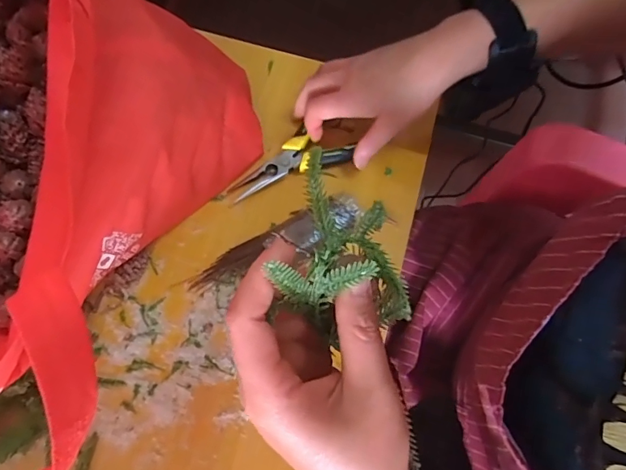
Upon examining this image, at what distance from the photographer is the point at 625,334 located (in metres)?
0.218

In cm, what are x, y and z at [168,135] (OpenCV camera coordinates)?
(-10.6, -7.3, 33.3)

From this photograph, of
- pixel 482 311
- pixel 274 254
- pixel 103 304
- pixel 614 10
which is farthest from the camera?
pixel 482 311

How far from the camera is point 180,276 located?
0.389 m

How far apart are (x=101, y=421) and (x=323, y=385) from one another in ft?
0.800

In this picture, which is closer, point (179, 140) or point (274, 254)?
point (274, 254)

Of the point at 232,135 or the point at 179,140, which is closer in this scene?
the point at 179,140

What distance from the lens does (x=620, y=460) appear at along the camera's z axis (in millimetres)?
195

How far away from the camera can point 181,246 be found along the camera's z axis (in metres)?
0.398

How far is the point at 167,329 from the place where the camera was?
37.4 centimetres

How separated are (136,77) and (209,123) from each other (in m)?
0.064

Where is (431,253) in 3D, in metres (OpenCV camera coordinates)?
(0.116, 0.019, 0.443)

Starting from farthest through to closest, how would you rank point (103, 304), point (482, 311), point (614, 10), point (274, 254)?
point (482, 311) → point (103, 304) → point (614, 10) → point (274, 254)

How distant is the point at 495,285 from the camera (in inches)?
17.16

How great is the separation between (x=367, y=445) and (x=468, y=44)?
288mm

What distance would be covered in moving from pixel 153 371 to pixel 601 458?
304mm

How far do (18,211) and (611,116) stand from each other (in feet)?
3.966

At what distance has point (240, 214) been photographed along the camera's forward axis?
0.411 m

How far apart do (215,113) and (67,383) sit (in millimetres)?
251

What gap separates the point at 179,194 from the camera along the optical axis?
1.201ft

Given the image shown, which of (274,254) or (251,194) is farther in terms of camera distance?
(251,194)

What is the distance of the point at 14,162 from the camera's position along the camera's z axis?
0.350 metres

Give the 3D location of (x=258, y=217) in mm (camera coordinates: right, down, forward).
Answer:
(-49, -16, 412)
